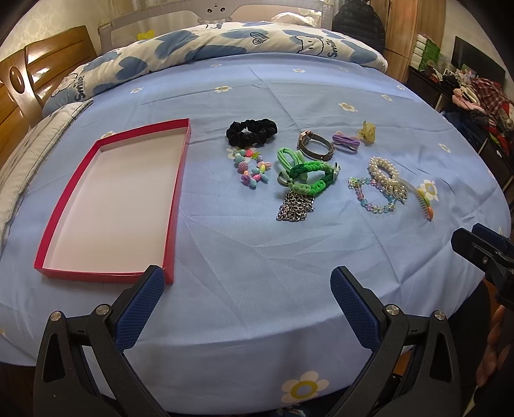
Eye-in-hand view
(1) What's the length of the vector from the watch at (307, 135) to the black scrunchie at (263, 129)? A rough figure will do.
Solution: roughly 74 mm
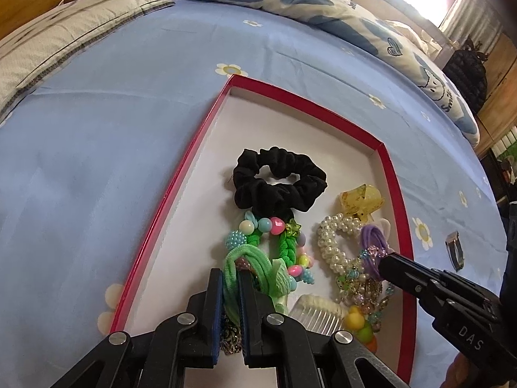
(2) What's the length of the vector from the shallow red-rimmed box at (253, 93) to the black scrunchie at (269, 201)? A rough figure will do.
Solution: roughly 160 mm
